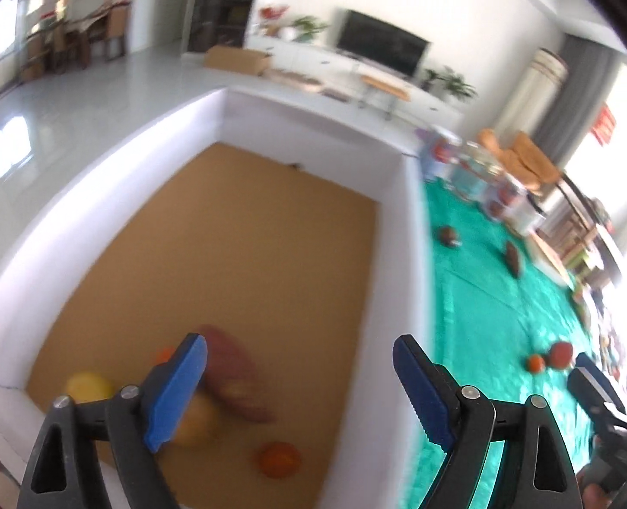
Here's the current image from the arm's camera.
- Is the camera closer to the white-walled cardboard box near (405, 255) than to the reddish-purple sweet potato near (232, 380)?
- No.
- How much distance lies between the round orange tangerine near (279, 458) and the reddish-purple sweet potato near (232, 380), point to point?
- Around 7.1 cm.
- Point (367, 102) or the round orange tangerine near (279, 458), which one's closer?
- The round orange tangerine near (279, 458) sits closer.
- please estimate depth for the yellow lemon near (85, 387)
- It's about 11.9 cm away.
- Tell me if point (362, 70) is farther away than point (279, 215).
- Yes.
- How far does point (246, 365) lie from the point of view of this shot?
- It's 19.5 cm away.
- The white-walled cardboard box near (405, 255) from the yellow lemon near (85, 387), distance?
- My estimate is 28.8 cm.
